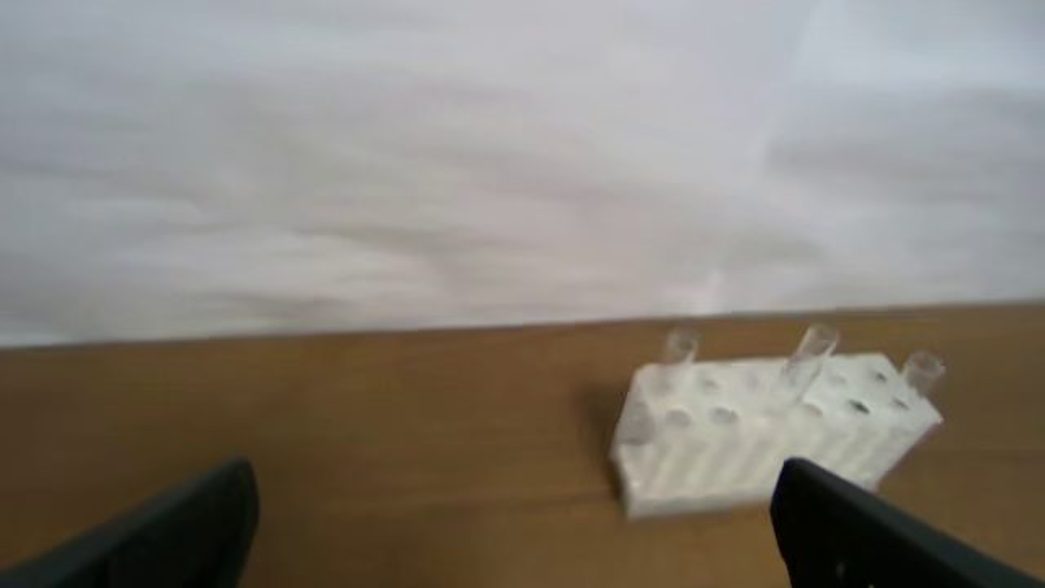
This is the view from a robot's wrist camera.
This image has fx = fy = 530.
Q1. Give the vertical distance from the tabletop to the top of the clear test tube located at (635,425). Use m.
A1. 0.080 m

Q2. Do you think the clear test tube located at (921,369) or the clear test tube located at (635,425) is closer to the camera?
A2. the clear test tube located at (635,425)

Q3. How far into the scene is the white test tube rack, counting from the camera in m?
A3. 0.311 m

